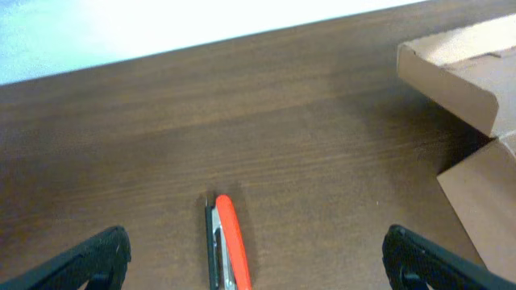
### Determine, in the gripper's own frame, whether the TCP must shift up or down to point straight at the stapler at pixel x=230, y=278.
Down.

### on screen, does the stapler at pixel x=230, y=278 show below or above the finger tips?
Below.

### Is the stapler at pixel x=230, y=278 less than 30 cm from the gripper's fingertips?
Yep.

